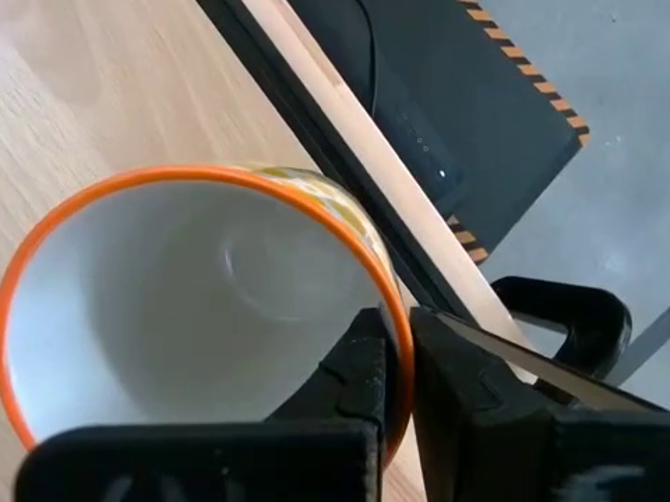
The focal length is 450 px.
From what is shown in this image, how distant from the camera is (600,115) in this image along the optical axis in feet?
4.032

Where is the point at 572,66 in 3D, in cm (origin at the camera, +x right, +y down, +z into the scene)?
(65.6, -51.0, 121.5)

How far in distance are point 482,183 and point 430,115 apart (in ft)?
0.721

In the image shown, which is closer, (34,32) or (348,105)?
(34,32)

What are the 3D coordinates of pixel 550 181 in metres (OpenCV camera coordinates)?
(0.580, -0.186, 1.191)

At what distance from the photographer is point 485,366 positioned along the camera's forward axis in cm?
7.4

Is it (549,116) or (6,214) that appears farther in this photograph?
(549,116)

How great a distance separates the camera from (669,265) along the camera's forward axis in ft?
4.163

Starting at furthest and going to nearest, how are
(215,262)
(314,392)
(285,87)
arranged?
(285,87) > (215,262) > (314,392)

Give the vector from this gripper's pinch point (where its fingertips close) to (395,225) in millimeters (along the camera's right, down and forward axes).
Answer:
(17, -32, 124)

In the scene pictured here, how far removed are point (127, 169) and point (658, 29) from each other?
1.589 metres

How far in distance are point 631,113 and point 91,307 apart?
149.9cm

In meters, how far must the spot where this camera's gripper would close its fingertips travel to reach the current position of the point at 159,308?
0.074

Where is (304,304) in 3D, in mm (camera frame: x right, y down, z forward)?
(-10, 19, 158)

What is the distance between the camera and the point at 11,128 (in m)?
0.185

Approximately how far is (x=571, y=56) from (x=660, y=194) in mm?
475

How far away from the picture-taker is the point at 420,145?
0.638 metres

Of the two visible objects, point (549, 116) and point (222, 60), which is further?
point (549, 116)

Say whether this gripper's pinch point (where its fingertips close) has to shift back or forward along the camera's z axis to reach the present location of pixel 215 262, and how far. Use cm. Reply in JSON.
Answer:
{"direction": "forward", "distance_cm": 4.3}

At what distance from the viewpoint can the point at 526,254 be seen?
3.939 ft

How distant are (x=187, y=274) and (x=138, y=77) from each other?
9.9cm

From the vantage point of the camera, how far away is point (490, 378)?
69 millimetres

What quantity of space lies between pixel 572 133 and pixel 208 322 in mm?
1296

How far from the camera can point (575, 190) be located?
122.0cm

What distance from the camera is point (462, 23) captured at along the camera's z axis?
1.143 meters

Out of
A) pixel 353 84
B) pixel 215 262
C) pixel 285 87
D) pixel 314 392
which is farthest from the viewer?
pixel 353 84

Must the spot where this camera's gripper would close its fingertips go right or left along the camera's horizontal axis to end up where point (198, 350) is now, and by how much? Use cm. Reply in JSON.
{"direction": "left", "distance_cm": 5.8}
